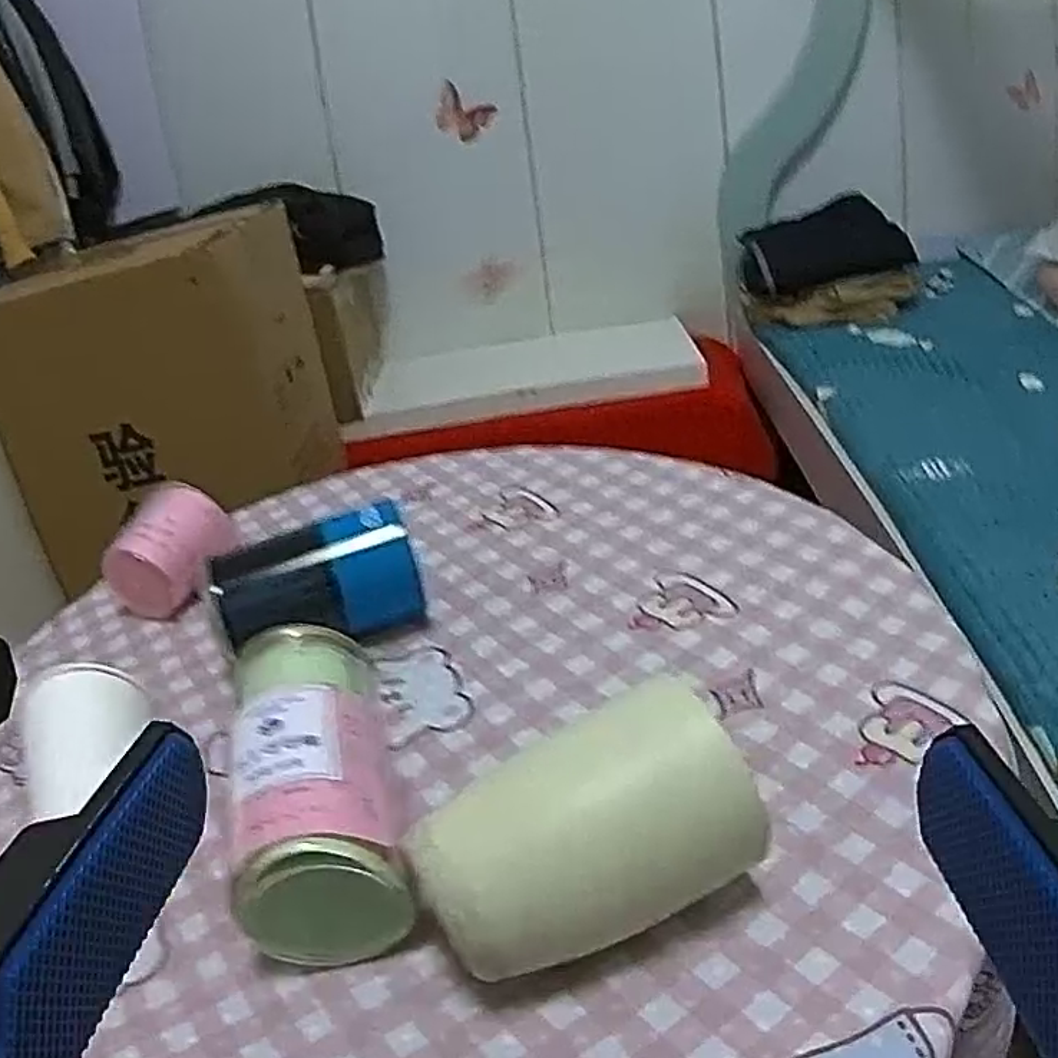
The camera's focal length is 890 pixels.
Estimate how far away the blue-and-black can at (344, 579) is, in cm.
46.2
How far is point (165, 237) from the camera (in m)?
1.235
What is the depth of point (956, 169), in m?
1.717
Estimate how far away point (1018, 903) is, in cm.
7.9
